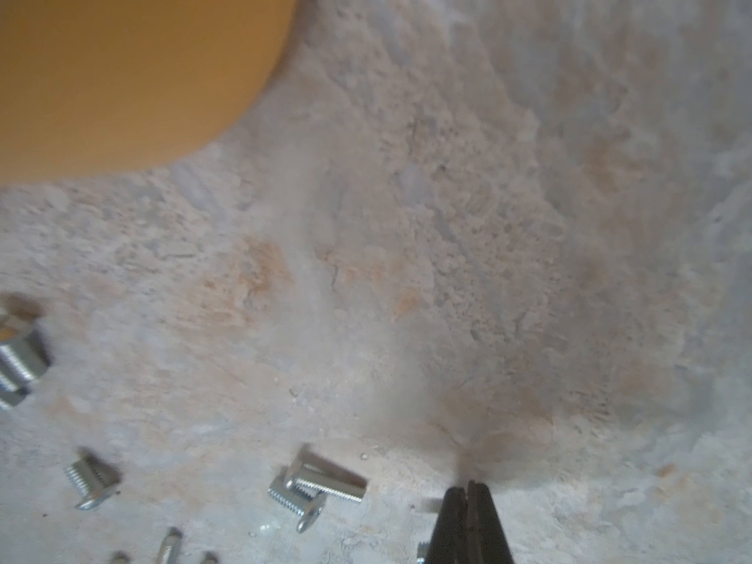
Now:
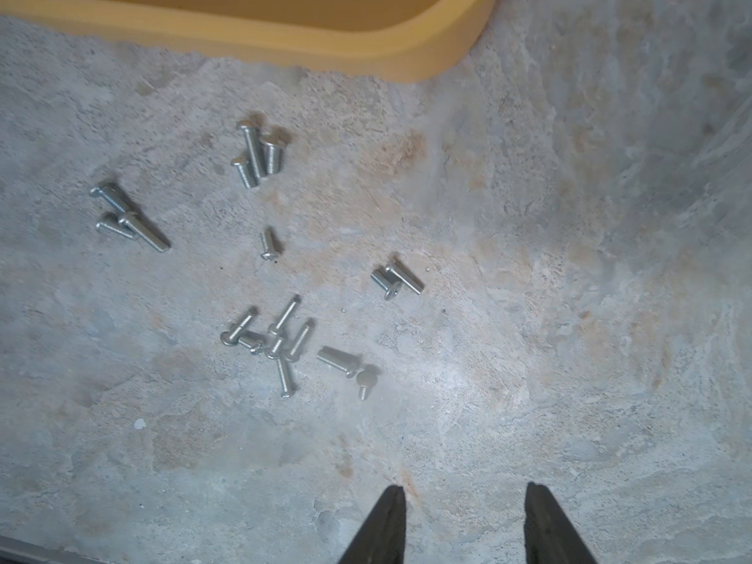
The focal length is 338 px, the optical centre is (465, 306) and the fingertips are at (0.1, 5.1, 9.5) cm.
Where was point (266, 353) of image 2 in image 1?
out of view
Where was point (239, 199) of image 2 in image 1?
[14, 419]
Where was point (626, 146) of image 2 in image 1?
[716, 153]
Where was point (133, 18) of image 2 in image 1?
out of view
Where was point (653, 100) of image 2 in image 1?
out of view
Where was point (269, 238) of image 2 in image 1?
[91, 464]
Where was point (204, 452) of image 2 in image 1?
out of view
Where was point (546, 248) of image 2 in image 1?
[572, 383]
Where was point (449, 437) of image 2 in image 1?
out of view
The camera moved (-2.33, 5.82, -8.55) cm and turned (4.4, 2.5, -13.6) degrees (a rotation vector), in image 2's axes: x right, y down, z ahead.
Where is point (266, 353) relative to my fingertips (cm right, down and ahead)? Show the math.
Same point in image 1: out of view, so can't triangulate
Depth ≈ 19.4 cm
Right of the camera ≈ -11.4 cm
Down from the camera ≈ 2.5 cm
Offset = (right, down, depth) − fingertips = (-11.4, 2.5, 19.4) − (0.1, 5.1, 9.5) = (-11.5, -2.6, 9.9) cm
Would the fingertips close on that exact spot? no
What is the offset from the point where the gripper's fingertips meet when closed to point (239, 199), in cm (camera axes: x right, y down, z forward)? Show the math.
Same point in image 1: (14, 419)
Lens distortion: small
Corrected for the turn = (14, 419) rotated by (-4.4, -2.5, 13.6) degrees = (-57, 335)
Disparity in x = -57 − 239 = -296 px
Pixels from centre = -57 − 465 = -522 px
Depth = (focal length × move right − pixels from centre × move ahead) / disparity = (338 × (-2.33) − (-522) × (-8.55)) / (-296) = (-787.54 − 4463.1) / (-296) = -5250.64 / (-296) = 17.7 cm
Right of the camera ≈ -11.8 cm
Down from the camera ≈ -5.3 cm
Offset = (right, down, depth) − fingertips = (-11.8, -5.3, 17.7) − (0.1, 5.1, 9.5) = (-11.9, -10.4, 8.2) cm
Would the fingertips close on that exact spot? no
